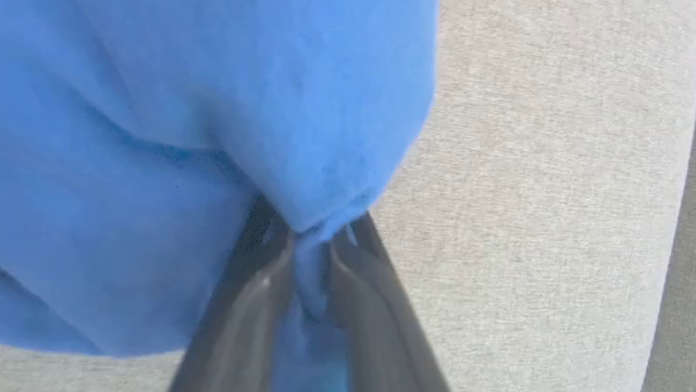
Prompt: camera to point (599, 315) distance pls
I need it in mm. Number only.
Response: 269

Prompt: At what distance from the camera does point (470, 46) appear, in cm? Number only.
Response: 20.8

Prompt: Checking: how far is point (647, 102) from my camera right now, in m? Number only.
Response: 0.259

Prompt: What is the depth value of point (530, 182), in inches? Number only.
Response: 9.2

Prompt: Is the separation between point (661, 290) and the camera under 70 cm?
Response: Yep.

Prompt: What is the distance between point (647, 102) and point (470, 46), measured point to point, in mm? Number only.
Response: 118

